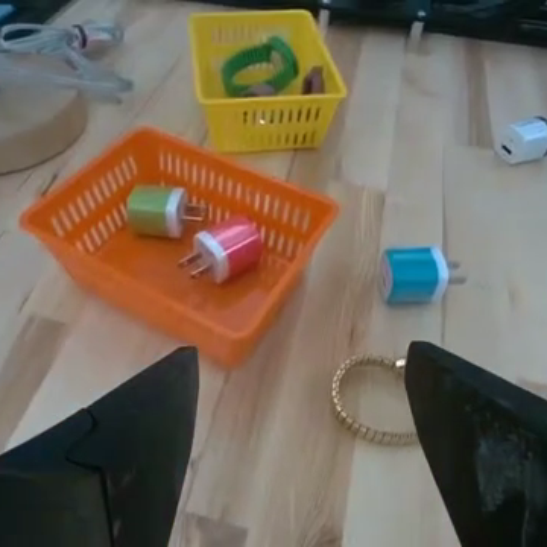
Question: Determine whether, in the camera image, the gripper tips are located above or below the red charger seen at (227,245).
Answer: Below

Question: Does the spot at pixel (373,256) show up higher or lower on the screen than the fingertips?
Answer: Higher

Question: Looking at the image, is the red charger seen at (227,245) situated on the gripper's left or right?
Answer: Left

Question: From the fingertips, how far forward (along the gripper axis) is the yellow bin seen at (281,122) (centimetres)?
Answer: 31 centimetres

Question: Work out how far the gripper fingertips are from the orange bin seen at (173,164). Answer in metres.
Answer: 0.26 metres

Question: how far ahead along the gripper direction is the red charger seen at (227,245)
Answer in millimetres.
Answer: 196 millimetres

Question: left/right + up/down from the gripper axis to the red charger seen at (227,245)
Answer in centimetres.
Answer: 3 centimetres left, 3 centimetres down

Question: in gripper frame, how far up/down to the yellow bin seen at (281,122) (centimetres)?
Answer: 4 centimetres up

